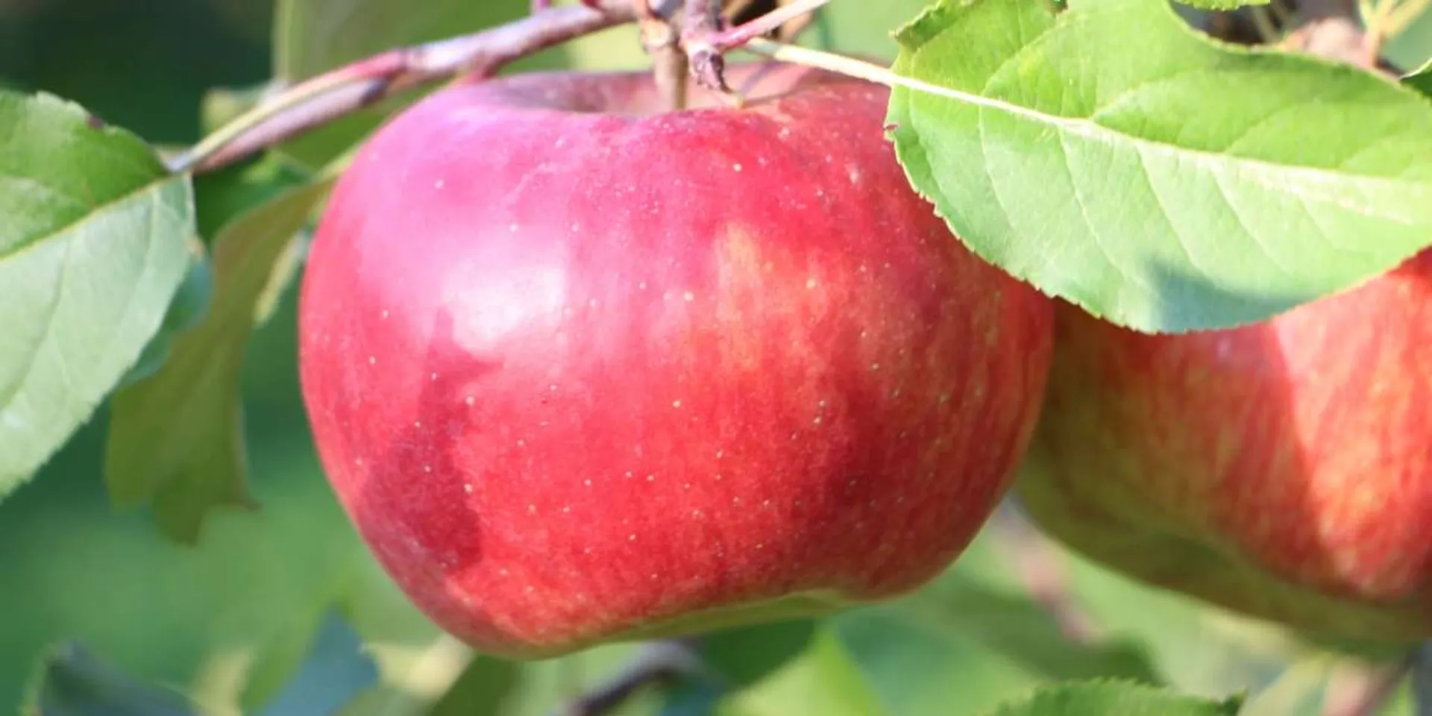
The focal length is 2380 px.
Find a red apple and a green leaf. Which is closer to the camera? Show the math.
Red apple: at (656, 357), depth ≈ 24.0 cm
Green leaf: at (202, 384), depth ≈ 31.4 cm
Comparison: 24.0 < 31.4
Answer: red apple
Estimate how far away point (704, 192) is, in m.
0.24
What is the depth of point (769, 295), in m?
0.24
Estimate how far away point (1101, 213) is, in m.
0.23
